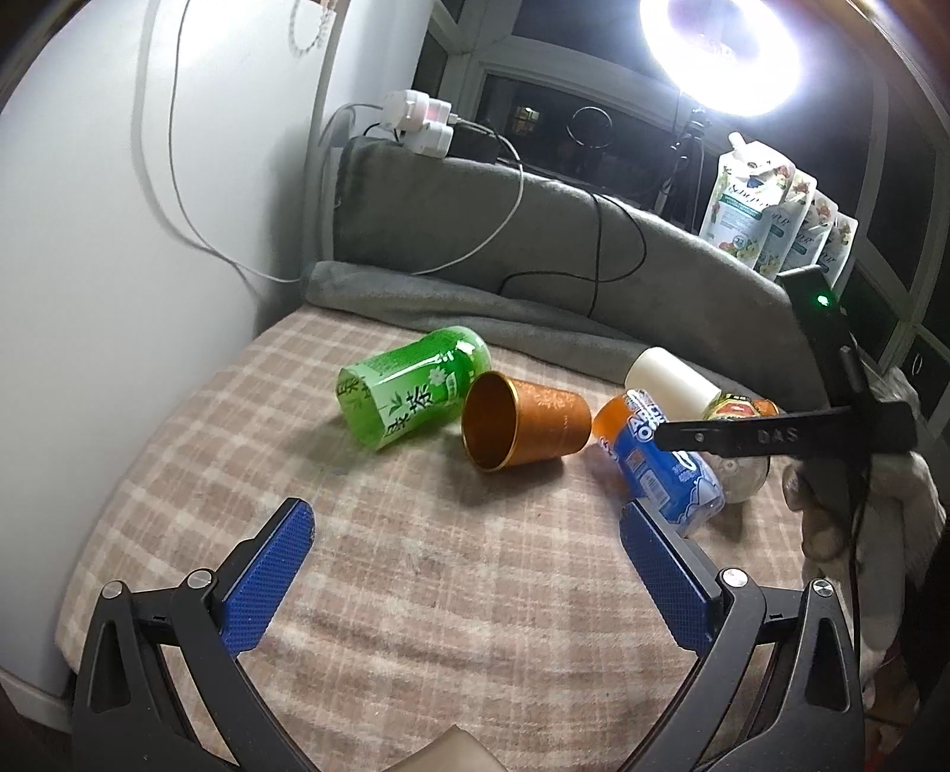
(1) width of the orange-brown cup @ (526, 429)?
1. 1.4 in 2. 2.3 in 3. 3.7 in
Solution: 2. 2.3 in
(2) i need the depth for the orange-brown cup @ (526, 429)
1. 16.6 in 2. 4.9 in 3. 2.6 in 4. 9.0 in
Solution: 4. 9.0 in
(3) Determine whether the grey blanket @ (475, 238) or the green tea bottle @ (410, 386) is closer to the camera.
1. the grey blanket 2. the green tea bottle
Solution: 2. the green tea bottle
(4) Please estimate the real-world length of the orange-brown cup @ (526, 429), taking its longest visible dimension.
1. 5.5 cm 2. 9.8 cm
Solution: 2. 9.8 cm
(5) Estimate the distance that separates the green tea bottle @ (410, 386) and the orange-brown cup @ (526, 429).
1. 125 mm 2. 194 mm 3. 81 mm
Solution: 3. 81 mm
